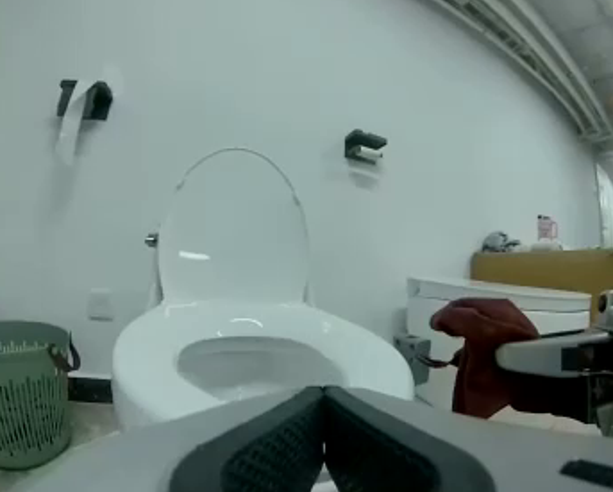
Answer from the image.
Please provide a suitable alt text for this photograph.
A robotic gripper faces a white toilet against a plain wall, with a green basket on the left and a dark red cloth held by another gripper on the right.
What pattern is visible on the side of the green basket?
The side of the green basket is perforated with rows of narrow slots.
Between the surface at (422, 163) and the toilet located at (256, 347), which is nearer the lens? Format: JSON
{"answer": "toilet located at (256, 347)"}
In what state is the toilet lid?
Raised open
